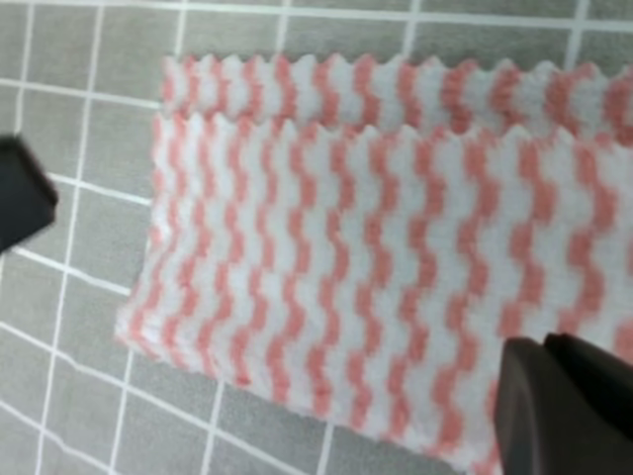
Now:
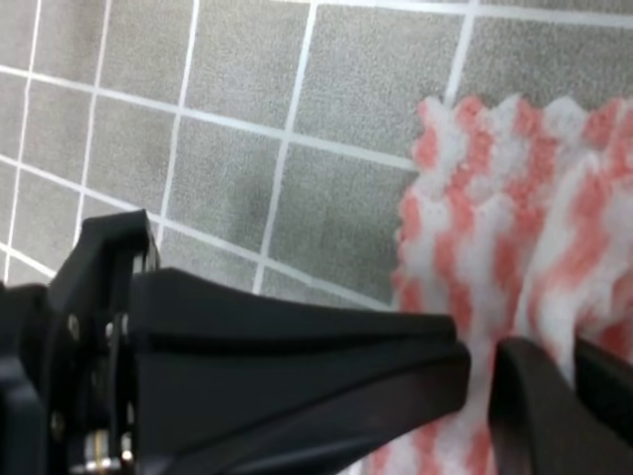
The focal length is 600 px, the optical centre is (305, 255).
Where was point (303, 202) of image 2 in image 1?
[103, 139]
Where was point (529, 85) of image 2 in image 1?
[219, 50]
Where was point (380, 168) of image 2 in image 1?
[147, 111]
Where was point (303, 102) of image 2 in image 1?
[100, 71]
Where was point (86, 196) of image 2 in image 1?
out of view
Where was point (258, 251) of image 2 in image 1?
[77, 179]
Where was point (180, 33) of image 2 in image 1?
[23, 29]
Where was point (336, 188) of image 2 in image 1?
[122, 127]
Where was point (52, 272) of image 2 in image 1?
out of view
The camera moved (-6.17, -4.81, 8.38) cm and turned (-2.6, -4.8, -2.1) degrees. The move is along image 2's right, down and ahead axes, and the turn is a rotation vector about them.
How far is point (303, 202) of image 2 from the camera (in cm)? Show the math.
Match in image 1: (103, 139)
Lens distortion: small
Without the rotation = (103, 139) rotated by (2.6, 4.8, 2.1) degrees = (161, 107)
Disparity in x = 161 - 303 = -142 px
Pixels from centre = 161 - 305 = -144 px
Depth = (focal length * move right - pixels from centre * move ahead) / disparity = (600 * (-6.17) - (-144) * 8.38) / (-142) = (-3702 - (-1206.72)) / (-142) = -2495.28 / (-142) = 17.6 cm
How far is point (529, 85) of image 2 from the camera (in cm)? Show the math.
Match in image 1: (219, 50)
Lens distortion: small
Without the rotation = (219, 50) rotated by (2.6, 4.8, 2.1) degrees = (277, 19)
Disparity in x = 277 - 529 = -252 px
Pixels from centre = 277 - 305 = -28 px
Depth = (focal length * move right - pixels from centre * move ahead) / disparity = (600 * (-6.17) - (-28) * 8.38) / (-252) = (-3702 - (-234.64)) / (-252) = -3467.36 / (-252) = 13.8 cm
